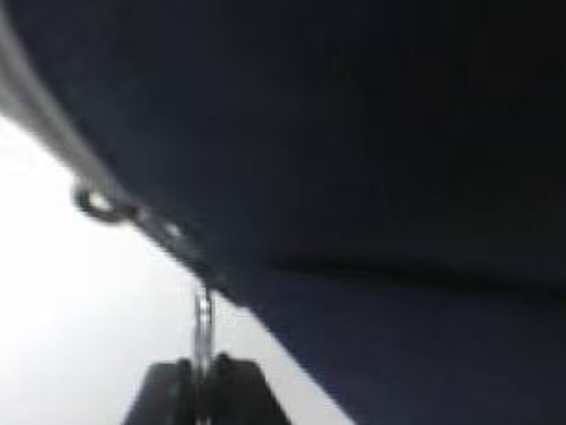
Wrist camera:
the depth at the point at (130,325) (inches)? 8.6
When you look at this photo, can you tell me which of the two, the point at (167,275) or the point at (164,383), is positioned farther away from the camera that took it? point at (167,275)
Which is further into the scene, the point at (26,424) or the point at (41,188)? point at (41,188)
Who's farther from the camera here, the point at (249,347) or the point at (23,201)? point at (23,201)
